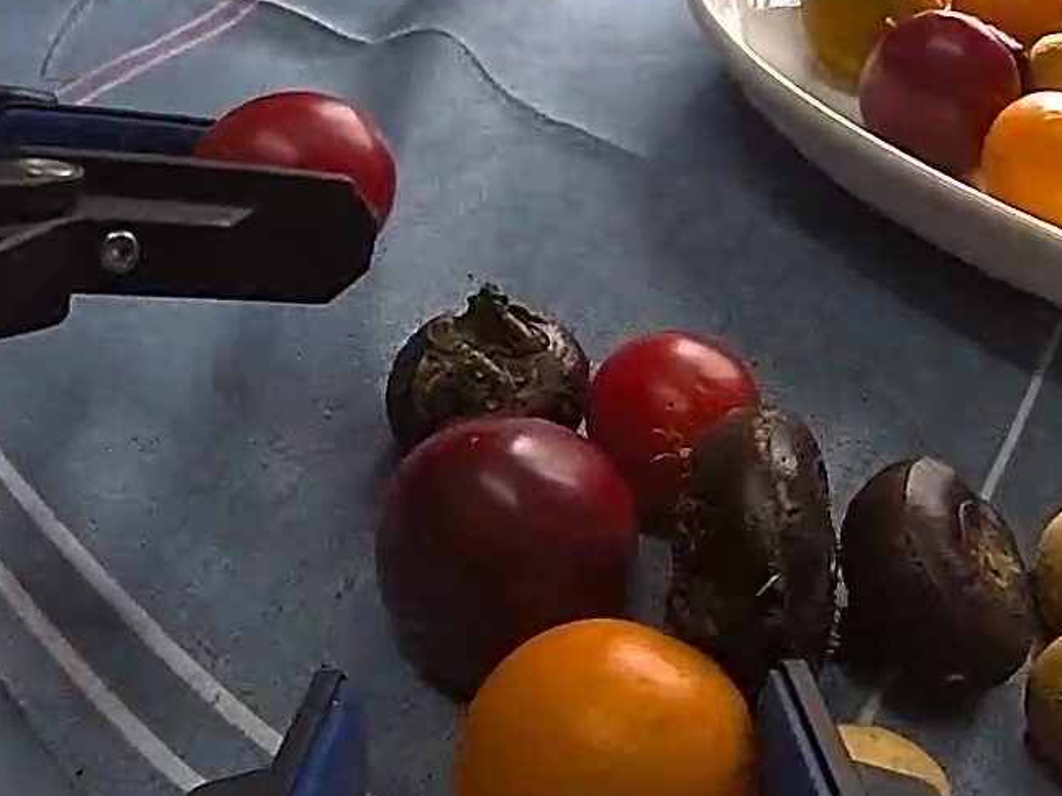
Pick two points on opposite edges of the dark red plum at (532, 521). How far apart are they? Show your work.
Actual size ~ 3.9 cm
Endpoints: (382, 603), (620, 474)
Size in the image = sqrt((620 - 382)**2 + (603 - 474)**2) = 271 px
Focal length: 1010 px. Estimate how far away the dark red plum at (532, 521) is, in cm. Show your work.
Distance from the camera = focal length * actual size / size in the image = 1010 * 3.9 / 271 = 14.5 cm
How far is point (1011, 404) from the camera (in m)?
0.199
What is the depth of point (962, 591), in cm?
13.4
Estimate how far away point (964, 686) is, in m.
0.151
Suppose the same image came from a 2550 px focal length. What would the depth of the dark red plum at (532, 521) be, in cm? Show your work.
Distance from the camera = focal length * actual size / size in the image = 2550 * 3.9 / 271 = 36.7 cm
